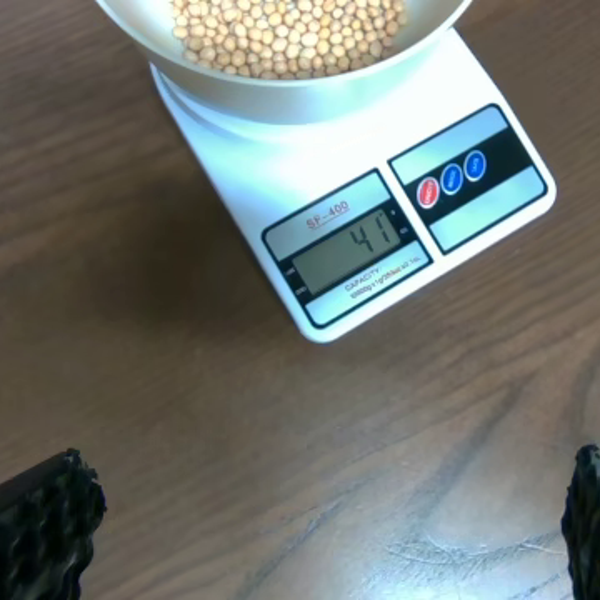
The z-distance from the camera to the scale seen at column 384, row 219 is 27cm.
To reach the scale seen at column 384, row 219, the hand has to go right.
